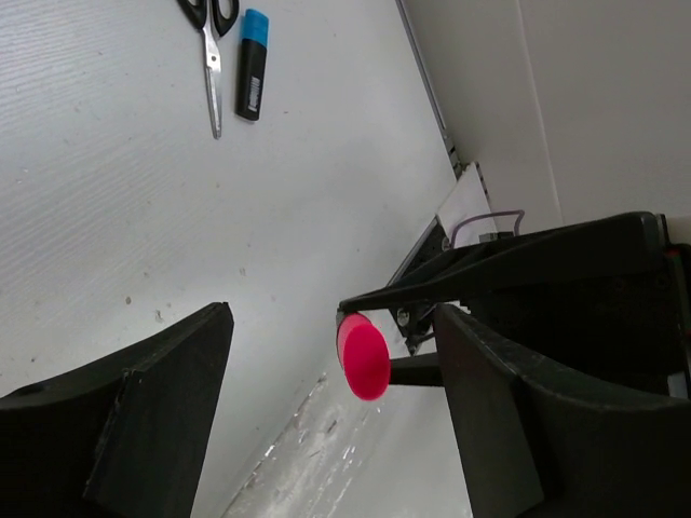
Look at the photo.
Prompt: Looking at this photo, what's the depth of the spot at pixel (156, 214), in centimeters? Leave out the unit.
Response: 34

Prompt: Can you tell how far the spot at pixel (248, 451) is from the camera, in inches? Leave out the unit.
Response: 16

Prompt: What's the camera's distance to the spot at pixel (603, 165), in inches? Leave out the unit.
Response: 27

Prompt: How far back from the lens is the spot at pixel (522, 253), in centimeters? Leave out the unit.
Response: 16

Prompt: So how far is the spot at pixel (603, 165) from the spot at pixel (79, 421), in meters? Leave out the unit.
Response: 0.80

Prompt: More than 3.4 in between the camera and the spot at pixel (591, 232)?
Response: Yes.

